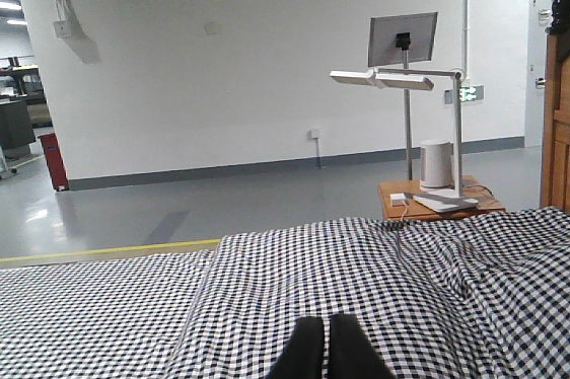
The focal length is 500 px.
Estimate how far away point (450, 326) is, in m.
0.905
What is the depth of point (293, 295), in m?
1.058
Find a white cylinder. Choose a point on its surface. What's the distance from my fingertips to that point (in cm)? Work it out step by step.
Where the fingertips would meet: pixel (324, 352), depth ≈ 12.0 cm
White cylinder: pixel (436, 151), depth ≈ 190.1 cm
Forward = object depth - fingertip depth = 190.1 - 12.0 = 178.1 cm
Right of the fingertips ≈ 42.7 cm
Down from the fingertips ≈ -31.7 cm
Straight-line distance = sqrt(forward^2 + right^2 + down^2) = sqrt(178.1^2 + 42.7^2 + (-31.7)^2) = 185.9 cm
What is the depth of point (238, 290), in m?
1.133
